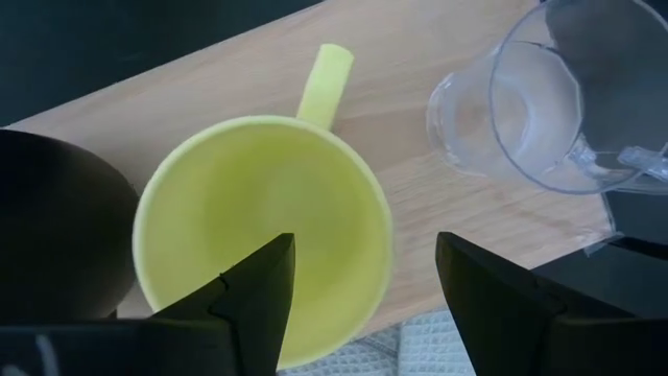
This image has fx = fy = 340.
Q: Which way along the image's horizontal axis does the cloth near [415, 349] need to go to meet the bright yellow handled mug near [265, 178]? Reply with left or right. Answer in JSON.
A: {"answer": "left"}
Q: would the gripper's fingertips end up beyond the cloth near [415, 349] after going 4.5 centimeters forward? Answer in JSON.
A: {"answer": false}
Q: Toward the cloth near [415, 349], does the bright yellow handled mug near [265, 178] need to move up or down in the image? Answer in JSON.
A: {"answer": "down"}
